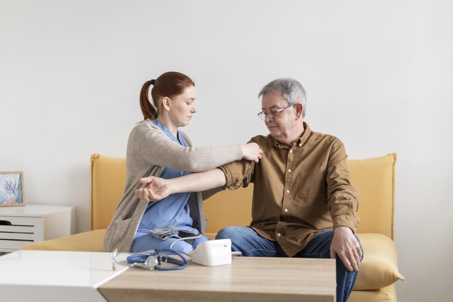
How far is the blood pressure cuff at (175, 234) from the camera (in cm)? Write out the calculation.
Edge pixels: (148, 230), (200, 236)
Physical span ≈ 20.4 cm
Apparent span = √((200 - 148)² + (236 - 230)²) = 52 px
Focal length ≈ 440 px
Distance from the camera = focal length · physical span / apparent span = 440 · 20.4 / 52 = 172.6 cm
